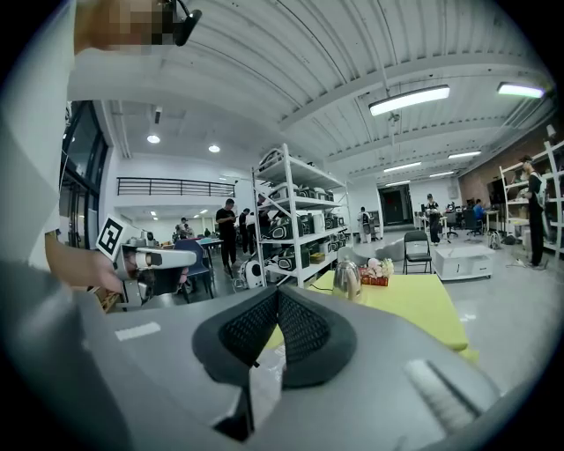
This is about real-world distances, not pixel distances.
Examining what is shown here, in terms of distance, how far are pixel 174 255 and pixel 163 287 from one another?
0.302 feet

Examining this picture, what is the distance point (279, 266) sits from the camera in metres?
1.52

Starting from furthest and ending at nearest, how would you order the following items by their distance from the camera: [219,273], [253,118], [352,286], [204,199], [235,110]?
[204,199] → [219,273] → [253,118] → [235,110] → [352,286]

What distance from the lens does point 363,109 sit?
5.265ft

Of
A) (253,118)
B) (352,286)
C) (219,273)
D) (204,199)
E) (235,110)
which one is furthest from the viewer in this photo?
(204,199)

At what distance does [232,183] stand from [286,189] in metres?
6.85

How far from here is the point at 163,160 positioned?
4740 mm

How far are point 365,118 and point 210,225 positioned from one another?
7.74m

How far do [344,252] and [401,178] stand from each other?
529.1 cm

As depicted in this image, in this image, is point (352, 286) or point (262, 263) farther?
point (262, 263)

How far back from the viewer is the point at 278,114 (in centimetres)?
177.7

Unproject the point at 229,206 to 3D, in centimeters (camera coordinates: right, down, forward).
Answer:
(-106.5, -32.0, 276.7)

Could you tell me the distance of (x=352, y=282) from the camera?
20.85 inches

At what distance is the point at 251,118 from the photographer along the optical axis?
1591 mm

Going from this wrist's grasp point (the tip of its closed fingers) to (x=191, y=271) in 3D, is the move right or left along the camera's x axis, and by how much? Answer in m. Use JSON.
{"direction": "left", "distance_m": 1.111}

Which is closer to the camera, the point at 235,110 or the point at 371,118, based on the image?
the point at 235,110

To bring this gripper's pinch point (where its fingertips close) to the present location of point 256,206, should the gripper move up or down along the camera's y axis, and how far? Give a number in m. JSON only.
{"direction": "up", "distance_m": 0.239}

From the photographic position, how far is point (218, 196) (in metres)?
7.01

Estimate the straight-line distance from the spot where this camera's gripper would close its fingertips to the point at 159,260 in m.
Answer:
0.20

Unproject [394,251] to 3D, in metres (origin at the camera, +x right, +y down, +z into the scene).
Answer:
(2.640, 0.691, 2.473)

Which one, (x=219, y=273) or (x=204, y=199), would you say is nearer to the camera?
(x=219, y=273)

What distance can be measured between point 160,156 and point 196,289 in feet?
21.23

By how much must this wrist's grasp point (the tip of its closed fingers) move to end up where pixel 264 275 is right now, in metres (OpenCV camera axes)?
(-0.176, 0.635, 1.524)

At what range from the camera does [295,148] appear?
2592mm

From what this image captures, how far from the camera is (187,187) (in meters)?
5.83

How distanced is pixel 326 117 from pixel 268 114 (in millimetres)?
993

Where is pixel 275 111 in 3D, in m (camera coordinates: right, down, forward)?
(-0.057, -1.690, 1.713)
